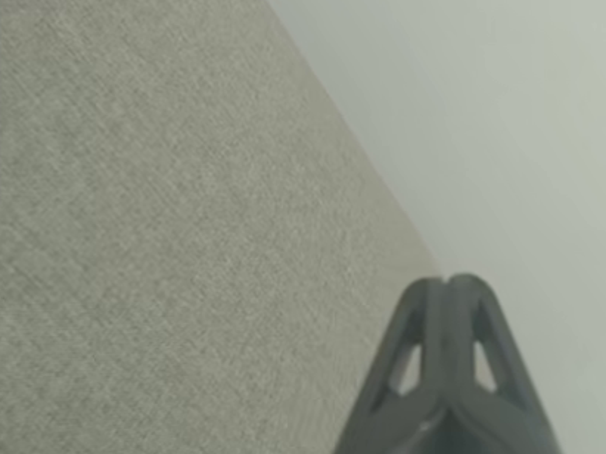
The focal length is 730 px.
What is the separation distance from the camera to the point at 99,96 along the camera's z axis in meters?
0.256

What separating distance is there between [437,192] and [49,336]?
20.73 inches

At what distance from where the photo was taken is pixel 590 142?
62.3 cm

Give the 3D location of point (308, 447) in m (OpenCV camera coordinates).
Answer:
(0.002, 0.081, 0.274)

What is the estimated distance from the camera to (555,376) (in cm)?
77.7

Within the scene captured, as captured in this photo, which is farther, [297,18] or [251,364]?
[297,18]

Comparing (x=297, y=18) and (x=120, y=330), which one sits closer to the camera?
(x=120, y=330)

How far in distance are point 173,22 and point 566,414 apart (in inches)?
26.50

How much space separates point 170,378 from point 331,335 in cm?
9.7

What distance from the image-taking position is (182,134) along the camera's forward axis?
0.286m

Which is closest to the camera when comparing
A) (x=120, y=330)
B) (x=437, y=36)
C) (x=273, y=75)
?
(x=120, y=330)

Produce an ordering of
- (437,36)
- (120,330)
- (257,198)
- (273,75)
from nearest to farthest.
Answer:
1. (120,330)
2. (257,198)
3. (273,75)
4. (437,36)

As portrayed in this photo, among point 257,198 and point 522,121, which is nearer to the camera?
point 257,198

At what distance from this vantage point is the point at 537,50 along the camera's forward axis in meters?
0.594

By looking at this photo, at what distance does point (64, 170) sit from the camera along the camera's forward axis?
0.233 metres

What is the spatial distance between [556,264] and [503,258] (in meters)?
0.055

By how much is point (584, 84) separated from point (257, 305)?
438 millimetres

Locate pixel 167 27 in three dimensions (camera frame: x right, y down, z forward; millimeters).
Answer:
(-52, -80, 309)

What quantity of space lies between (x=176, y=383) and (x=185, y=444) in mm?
18

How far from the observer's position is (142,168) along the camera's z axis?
0.259 metres

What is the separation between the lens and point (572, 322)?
28.93 inches

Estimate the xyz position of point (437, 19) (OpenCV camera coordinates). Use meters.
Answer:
(0.112, -0.177, 0.605)

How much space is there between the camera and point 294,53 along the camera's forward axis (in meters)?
0.409
